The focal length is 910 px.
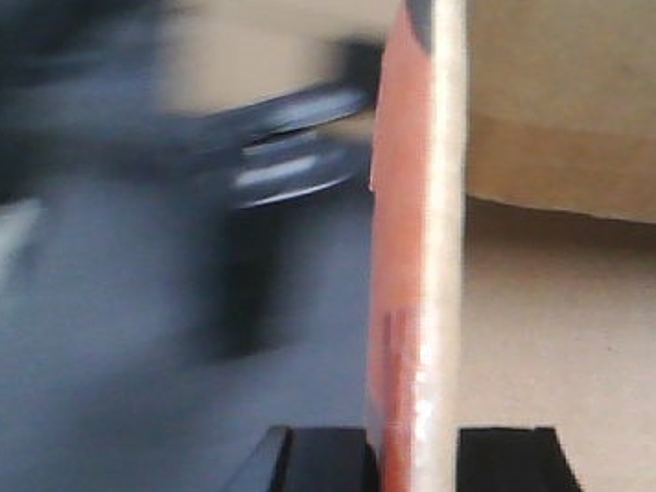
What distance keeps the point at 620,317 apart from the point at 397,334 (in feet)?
0.477

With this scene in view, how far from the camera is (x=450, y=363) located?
9.3cm

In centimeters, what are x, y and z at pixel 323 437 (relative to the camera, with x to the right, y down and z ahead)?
(0.0, 2.1, 10.2)

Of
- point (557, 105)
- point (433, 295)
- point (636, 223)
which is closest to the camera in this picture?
point (433, 295)

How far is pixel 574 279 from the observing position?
0.236 metres

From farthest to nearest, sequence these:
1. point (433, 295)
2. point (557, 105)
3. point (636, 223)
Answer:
1. point (636, 223)
2. point (557, 105)
3. point (433, 295)

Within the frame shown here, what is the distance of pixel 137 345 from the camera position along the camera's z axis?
0.686 metres

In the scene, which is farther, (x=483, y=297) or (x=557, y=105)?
(x=483, y=297)

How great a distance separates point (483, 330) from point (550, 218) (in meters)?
0.035

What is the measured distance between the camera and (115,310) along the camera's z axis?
0.705m

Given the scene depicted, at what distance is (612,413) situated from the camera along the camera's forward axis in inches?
9.17

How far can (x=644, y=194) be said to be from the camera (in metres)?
0.211

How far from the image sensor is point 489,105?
0.613ft

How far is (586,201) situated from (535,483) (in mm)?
141

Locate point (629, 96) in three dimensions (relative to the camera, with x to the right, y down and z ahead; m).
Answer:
(0.061, -0.030, 0.179)

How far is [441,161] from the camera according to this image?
10.8cm

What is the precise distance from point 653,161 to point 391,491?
133mm

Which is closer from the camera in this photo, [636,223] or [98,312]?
[636,223]

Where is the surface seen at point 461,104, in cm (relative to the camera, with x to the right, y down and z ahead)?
(1.7, -1.8, 11.3)

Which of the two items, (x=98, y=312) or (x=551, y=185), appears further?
(x=98, y=312)

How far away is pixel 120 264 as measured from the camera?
73.6 cm

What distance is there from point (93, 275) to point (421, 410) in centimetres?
66.7

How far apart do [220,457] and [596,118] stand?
488 mm
